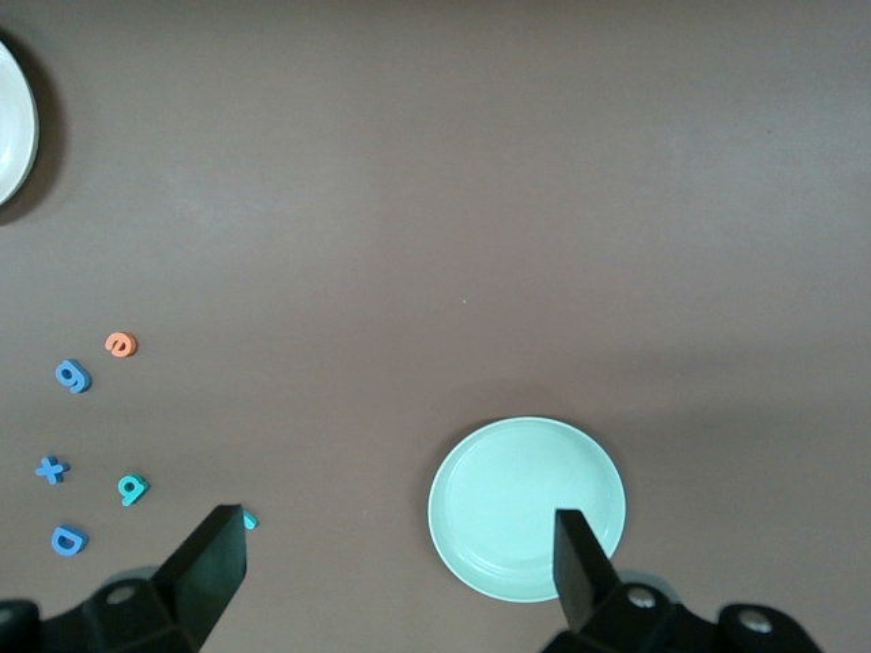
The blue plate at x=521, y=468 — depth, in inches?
21.4

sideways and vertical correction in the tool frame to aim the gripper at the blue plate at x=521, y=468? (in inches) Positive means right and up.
3.9, -5.1

